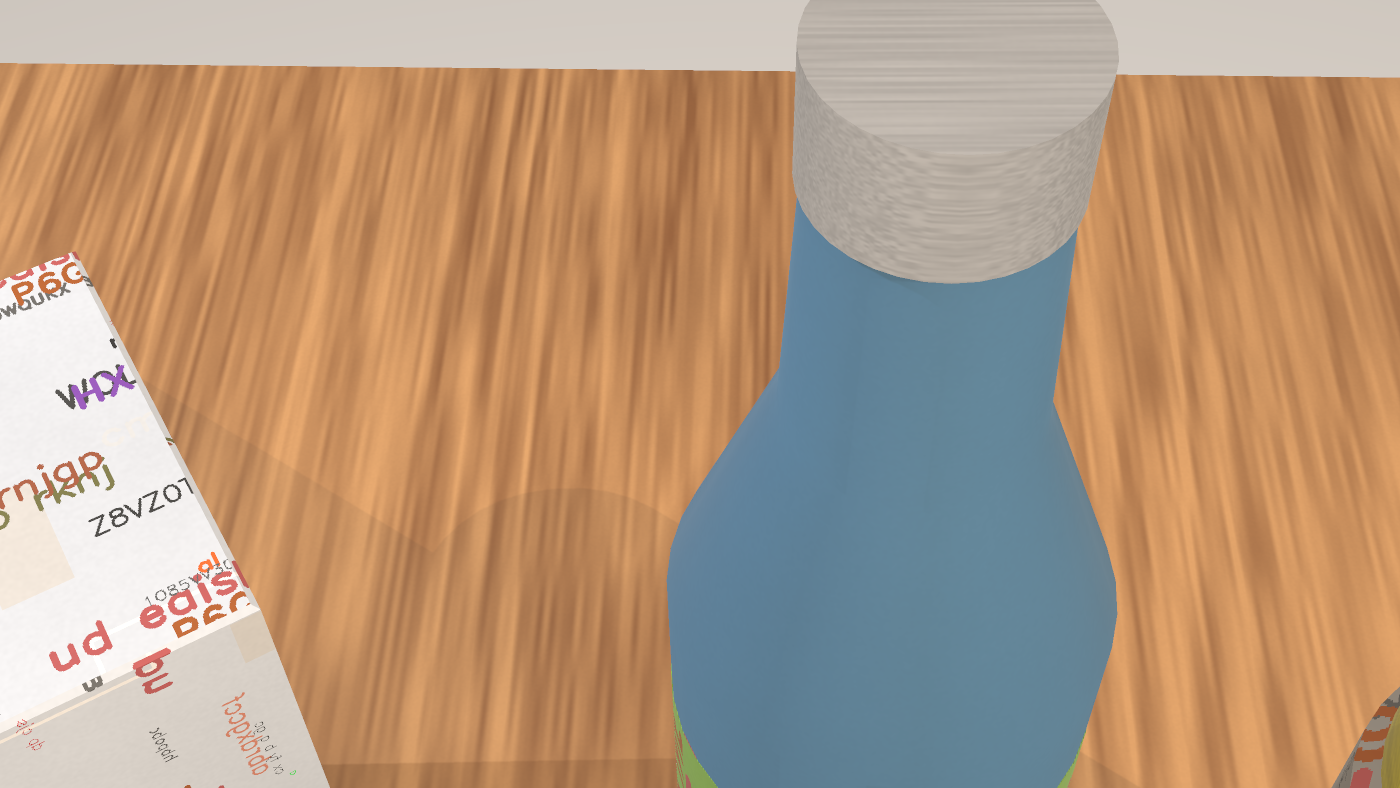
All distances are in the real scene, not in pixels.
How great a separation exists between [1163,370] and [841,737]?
0.245 meters

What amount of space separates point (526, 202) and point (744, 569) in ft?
0.903

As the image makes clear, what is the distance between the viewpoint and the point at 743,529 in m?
0.219

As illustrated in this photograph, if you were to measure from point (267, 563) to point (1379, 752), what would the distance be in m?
0.248

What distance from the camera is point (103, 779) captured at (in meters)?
0.225

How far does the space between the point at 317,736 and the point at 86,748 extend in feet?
0.547

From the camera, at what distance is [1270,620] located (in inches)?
15.62

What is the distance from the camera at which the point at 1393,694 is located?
264 millimetres

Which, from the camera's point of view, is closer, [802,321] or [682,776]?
[802,321]

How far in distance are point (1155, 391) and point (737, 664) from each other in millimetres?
239

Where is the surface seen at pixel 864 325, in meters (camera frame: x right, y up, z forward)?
(0.017, 0.007, 0.182)

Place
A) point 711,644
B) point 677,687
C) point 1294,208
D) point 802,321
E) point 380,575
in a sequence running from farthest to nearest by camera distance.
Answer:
point 1294,208, point 380,575, point 677,687, point 711,644, point 802,321

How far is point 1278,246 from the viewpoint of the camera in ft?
1.529

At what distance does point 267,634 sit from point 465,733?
166mm

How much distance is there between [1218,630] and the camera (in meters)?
0.395

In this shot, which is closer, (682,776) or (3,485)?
(3,485)

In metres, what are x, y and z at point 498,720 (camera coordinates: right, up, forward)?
(-0.043, -0.069, 0.385)

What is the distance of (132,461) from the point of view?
23.1cm

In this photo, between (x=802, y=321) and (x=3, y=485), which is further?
(x=3, y=485)

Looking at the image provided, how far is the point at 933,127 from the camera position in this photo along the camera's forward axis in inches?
6.39

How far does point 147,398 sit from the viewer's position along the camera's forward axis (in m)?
0.238

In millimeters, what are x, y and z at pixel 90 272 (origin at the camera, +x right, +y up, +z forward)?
(-157, 31, 467)

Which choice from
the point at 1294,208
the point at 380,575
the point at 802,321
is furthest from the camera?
the point at 1294,208
